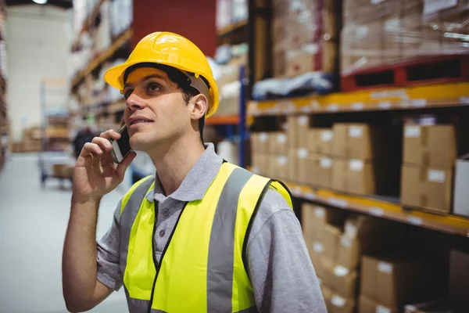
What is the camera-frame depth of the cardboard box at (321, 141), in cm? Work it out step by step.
Edge pixels: (320, 128), (320, 153)
Physical size across the line of sight ≈ 21.1 cm
Apparent size = 153 − 128 = 25 px
Focal length ≈ 380 px
Distance from the camera = focal length × physical size ÷ apparent size = 380 × 21.1 ÷ 25 = 320.7 cm
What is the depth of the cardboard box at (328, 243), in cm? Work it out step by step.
Edge pixels: (332, 225), (322, 256)
Physical size across the line of sight ≈ 27.0 cm
Apparent size = √((332 − 322)² + (256 − 225)²) = 33 px
Distance from the camera = focal length × physical size ÷ apparent size = 380 × 27.0 ÷ 33 = 310.9 cm
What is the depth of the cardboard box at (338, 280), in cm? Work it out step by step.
Edge pixels: (320, 271), (356, 283)
Physical size across the line of sight ≈ 28.7 cm
Apparent size = √((356 − 320)² + (283 − 271)²) = 38 px
Distance from the camera = focal length × physical size ÷ apparent size = 380 × 28.7 ÷ 38 = 287.0 cm
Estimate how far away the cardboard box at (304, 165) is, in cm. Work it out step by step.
Edge pixels: (305, 148), (304, 183)
Physical size across the line of sight ≈ 30.9 cm
Apparent size = √((305 − 304)² + (183 − 148)²) = 35 px
Distance from the camera = focal length × physical size ÷ apparent size = 380 × 30.9 ÷ 35 = 335.5 cm
